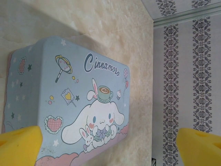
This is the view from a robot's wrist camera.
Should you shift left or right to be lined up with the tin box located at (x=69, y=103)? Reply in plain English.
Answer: The tin box located at (x=69, y=103)? left.
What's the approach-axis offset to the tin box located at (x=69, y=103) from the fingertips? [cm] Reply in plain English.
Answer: Around 4.2 centimetres to go.
